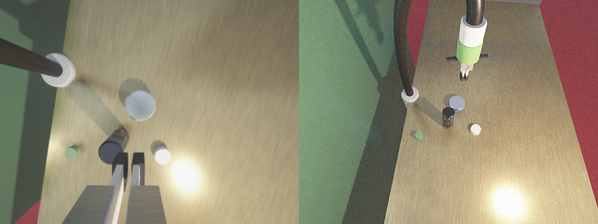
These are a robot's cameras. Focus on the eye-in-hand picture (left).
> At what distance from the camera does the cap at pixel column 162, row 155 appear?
Approximately 40 cm
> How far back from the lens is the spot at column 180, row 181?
Approximately 43 cm
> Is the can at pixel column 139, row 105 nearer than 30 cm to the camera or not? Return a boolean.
False
